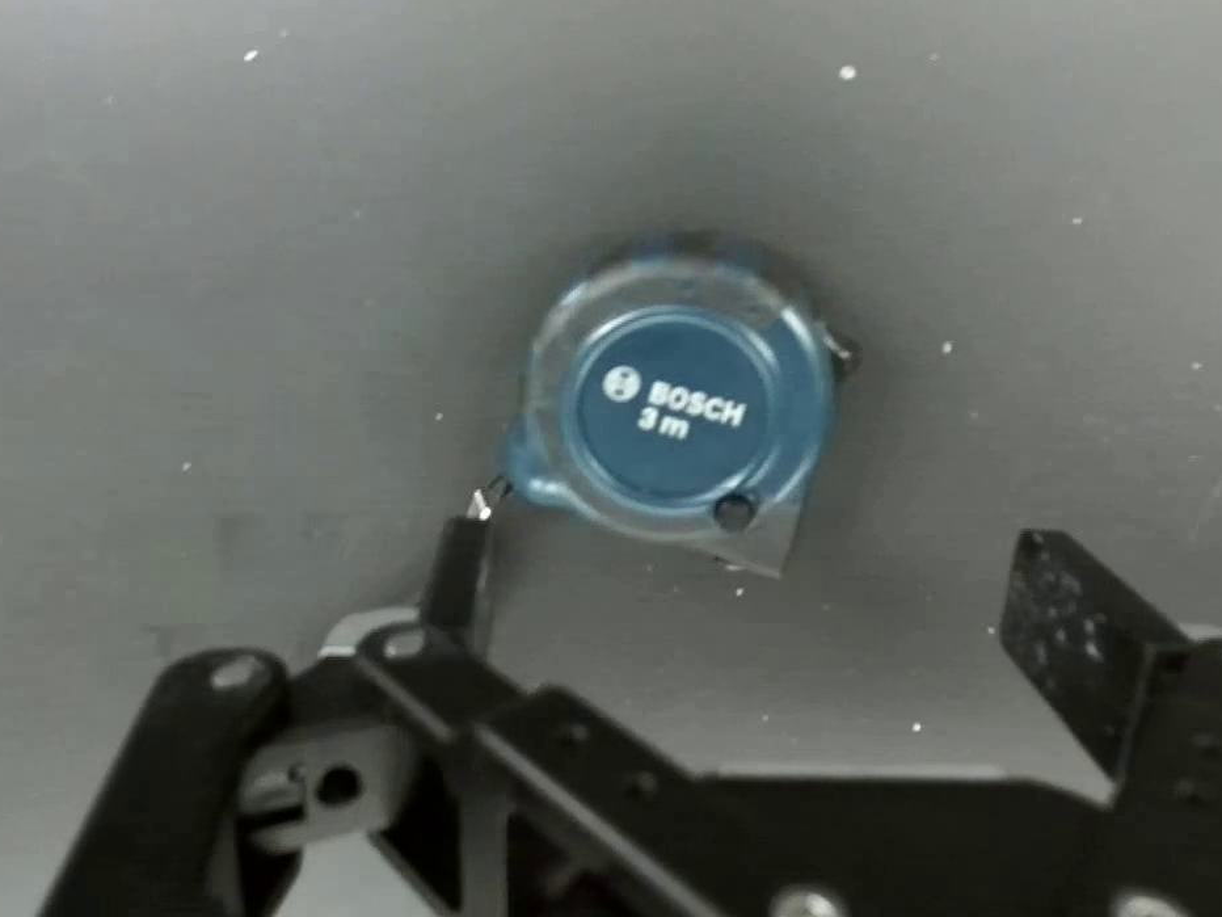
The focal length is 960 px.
width of the blue label at (670,403), in meters? Answer in a sentence.
Answer:
In reality, the blue label at (670,403) is 0.036 meters wide.
how far away is the blue label at (670,403) from the camera in this shot
Report lengths in meters. Answer in a sentence.
Answer:
In camera coordinates, the blue label at (670,403) has a depth of 0.181 meters.
